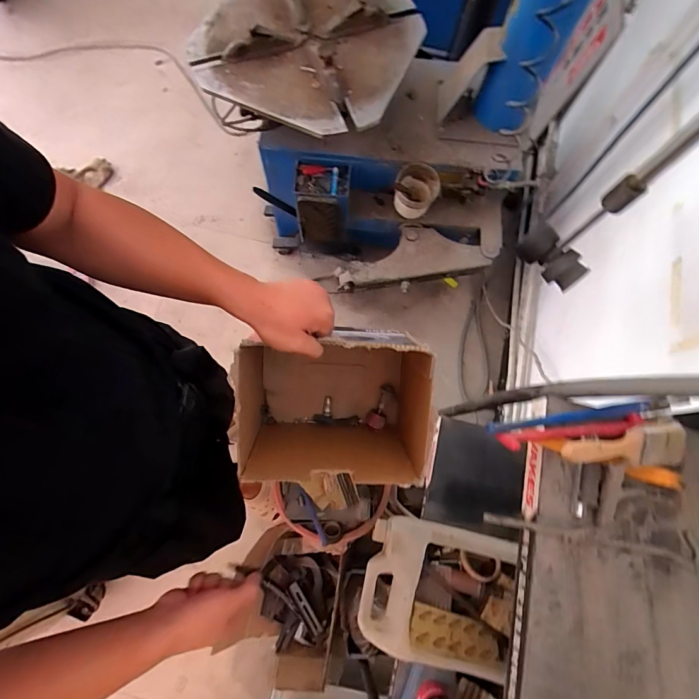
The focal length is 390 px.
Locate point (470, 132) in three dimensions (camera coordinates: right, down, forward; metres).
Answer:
(0.331, -0.590, 1.059)

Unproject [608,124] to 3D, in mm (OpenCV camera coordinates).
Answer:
(714, -620, 1072)

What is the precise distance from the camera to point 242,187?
5.006 ft

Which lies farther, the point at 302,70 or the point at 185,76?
the point at 185,76

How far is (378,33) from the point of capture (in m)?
0.939

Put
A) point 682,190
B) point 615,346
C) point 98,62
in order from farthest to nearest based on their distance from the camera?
point 98,62 > point 615,346 > point 682,190

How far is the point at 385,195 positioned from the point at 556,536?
1.009m

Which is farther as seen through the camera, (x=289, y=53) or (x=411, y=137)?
(x=411, y=137)

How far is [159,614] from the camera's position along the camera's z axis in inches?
17.03

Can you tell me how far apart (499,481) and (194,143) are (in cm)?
158.5

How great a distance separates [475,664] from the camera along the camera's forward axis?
0.696m

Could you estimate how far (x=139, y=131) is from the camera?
154.3 cm

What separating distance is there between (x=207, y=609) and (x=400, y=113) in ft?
3.878

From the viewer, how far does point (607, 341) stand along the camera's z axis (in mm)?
1024

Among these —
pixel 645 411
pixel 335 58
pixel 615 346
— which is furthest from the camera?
pixel 615 346

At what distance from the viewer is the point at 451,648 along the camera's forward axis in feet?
2.321

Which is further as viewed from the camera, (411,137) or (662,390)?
(411,137)

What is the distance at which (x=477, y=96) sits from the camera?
3.512ft

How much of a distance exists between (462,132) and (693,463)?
938 millimetres

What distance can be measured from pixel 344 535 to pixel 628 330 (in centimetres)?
87.2

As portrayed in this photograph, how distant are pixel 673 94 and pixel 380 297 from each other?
0.904 m

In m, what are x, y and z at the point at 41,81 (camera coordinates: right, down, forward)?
(-1.229, -1.073, 1.554)

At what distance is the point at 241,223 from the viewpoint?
149.5cm
